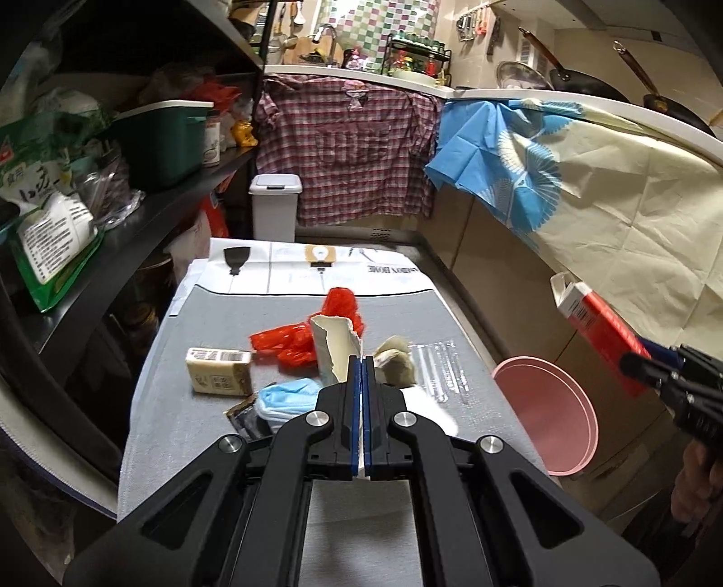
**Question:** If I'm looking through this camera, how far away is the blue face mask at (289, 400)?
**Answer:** 25.6 centimeters.

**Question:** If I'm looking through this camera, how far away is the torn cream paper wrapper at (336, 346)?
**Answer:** 13.8 centimeters.

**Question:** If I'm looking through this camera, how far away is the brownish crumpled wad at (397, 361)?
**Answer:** 28.6 centimeters.

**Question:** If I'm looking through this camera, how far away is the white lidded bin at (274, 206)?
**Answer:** 94.6 centimeters.

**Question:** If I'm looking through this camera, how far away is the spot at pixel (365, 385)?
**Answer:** 10.2 centimeters.

